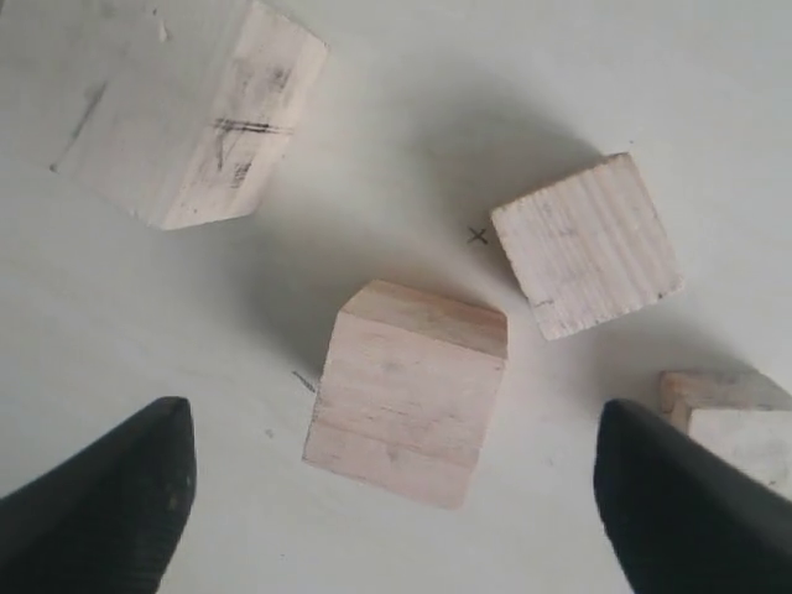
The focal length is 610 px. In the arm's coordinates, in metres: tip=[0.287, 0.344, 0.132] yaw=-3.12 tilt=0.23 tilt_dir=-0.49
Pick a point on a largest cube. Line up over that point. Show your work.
Largest cube: pixel (185, 110)
Spot straight below the gripper: (458, 266)
Gap right in the picture ≈ -0.083 m
Gap up in the picture ≈ 0.062 m
Picture right, in the arm's axes = (cos(yaw), sin(yaw)) = (cos(-3.12), sin(-3.12)) = (-1.000, -0.022)
Picture up, in the arm's axes = (-sin(yaw), cos(yaw)) = (0.022, -1.000)
Move = gap right × picture right + gap up × picture up = -0.083 × (-1.000, -0.022) + 0.062 × (0.022, -1.000) = (0.084, -0.060) m
Target = tip + move = (0.287, 0.344) + (0.084, -0.060) = (0.371, 0.284) m
Distance to move = √(0.084² + (-0.060)²) = 0.103 m
Already lined up (within 0.02 m)? 0.103 ≥ 0.02, so no
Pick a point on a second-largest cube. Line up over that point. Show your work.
Second-largest cube: pixel (410, 390)
Spot straight below the gripper: (458, 266)
Gap right in the picture ≈ -0.010 m
Gap up in the picture ≈ -0.030 m
Picture right, in the arm's axes = (cos(yaw), sin(yaw)) = (cos(-3.12), sin(-3.12)) = (-1.000, -0.022)
Picture up, in the arm's axes = (-sin(yaw), cos(yaw)) = (0.022, -1.000)
Move = gap right × picture right + gap up × picture up = -0.010 × (-1.000, -0.022) + (-0.030) × (0.022, -1.000) = (0.009, 0.030) m
Target = tip + move = (0.287, 0.344) + (0.009, 0.030) = (0.296, 0.374) m
Distance to move = √(0.009² + 0.030²) = 0.031 m
Already lined up (within 0.02 m)? 0.031 ≥ 0.02, so no
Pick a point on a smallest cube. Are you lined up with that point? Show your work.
Smallest cube: pixel (730, 427)
Spot straight below the gripper: (458, 266)
Gap right in the picture ≈ 0.101 m
Gap up in the picture ≈ -0.042 m
Picture right, in the arm's axes = (cos(yaw), sin(yaw)) = (cos(-3.12), sin(-3.12)) = (-1.000, -0.022)
Picture up, in the arm's axes = (-sin(yaw), cos(yaw)) = (0.022, -1.000)
Move = gap right × picture right + gap up × picture up = 0.101 × (-1.000, -0.022) + (-0.042) × (0.022, -1.000) = (-0.102, 0.040) m
Target = tip + move = (0.287, 0.344) + (-0.102, 0.040) = (0.185, 0.384) m
Distance to move = √((-0.102)² + 0.040²) = 0.110 m
Lined up (within 0.02 m)? 0.110 ≥ 0.02, so no
